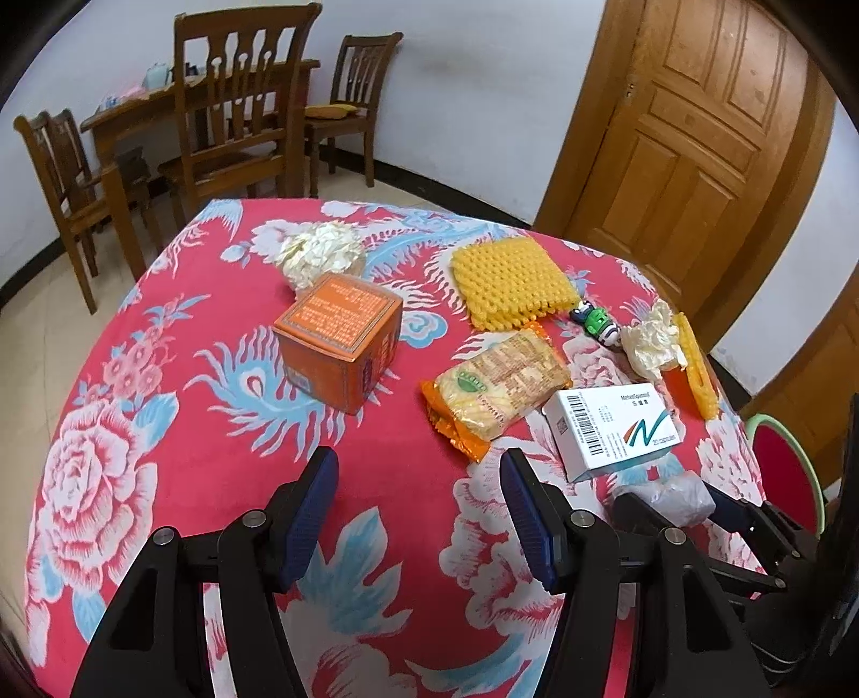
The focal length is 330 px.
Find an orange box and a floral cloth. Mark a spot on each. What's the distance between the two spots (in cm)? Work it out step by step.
Orange box: pixel (338, 337), depth: about 13.8 cm
Floral cloth: pixel (183, 425), depth: about 14.1 cm
Difference in the image plane: about 10.1 cm
Depth difference = 14.1 - 13.8 = 0.3 cm
Total distance = sqrt(difference in the image plane^2 + depth difference^2) = sqrt(10.1^2 + 0.3^2) = 10.1 cm
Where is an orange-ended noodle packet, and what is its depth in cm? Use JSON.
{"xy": [487, 391], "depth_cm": 16.2}
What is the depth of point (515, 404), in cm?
16.1
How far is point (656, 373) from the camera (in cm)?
20.1
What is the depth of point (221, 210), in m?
0.280
